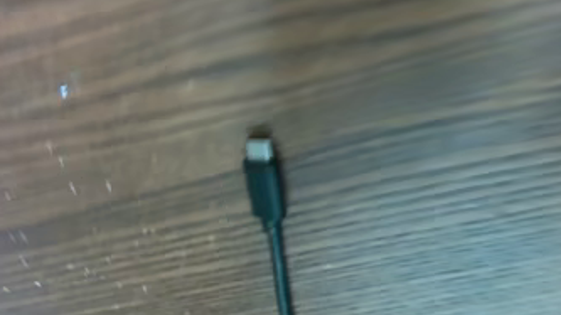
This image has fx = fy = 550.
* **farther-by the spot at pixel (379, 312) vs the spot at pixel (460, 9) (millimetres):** 46
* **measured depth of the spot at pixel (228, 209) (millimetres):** 195
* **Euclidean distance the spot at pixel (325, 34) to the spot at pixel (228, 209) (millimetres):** 70
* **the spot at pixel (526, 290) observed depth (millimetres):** 183
